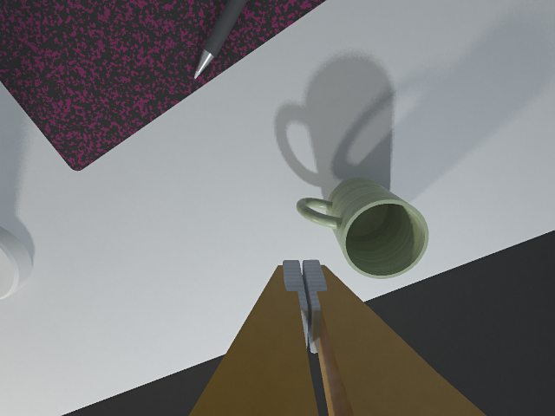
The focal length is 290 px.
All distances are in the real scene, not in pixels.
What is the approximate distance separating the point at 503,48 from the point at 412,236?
19.4cm

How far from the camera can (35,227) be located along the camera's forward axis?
324 mm

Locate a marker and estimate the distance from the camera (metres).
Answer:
(219, 33), 0.251 metres

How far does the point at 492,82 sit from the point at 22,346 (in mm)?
620

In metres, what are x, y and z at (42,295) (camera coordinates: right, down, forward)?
(-0.286, 0.107, 0.350)

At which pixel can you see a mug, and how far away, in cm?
(374,231), 31.0 cm

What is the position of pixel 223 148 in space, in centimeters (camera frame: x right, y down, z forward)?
(-5.6, -6.1, 29.4)

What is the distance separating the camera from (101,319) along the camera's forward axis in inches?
14.07

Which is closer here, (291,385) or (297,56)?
(291,385)

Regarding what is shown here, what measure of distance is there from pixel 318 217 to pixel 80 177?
0.846 ft

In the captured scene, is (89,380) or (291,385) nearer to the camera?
(291,385)

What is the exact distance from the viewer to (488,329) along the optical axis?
1.192m

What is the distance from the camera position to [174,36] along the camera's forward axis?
0.869ft

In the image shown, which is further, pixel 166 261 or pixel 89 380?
pixel 89 380

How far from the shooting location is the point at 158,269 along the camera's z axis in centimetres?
33.6

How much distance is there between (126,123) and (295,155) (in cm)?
17.3

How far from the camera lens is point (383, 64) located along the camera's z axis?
0.879 ft

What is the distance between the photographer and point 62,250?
331 mm

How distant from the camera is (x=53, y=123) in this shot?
290 millimetres
